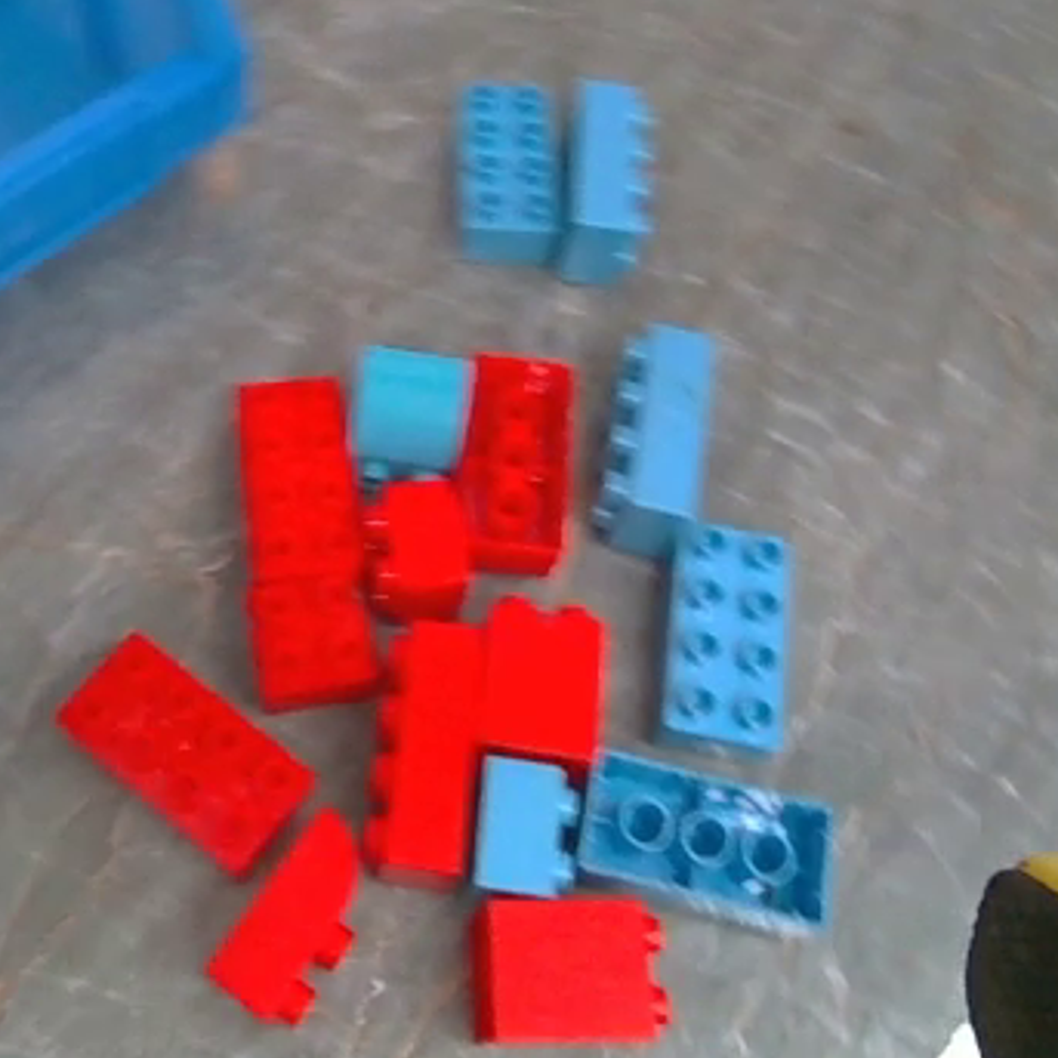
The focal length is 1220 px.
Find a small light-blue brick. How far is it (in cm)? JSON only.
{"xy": [529, 809], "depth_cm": 30.0}
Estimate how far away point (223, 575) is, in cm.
35.6
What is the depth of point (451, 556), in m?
0.33
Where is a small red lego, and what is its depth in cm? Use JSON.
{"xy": [562, 973], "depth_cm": 28.4}
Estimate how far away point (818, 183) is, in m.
0.44
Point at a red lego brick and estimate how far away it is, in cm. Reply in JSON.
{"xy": [165, 735], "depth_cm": 31.3}
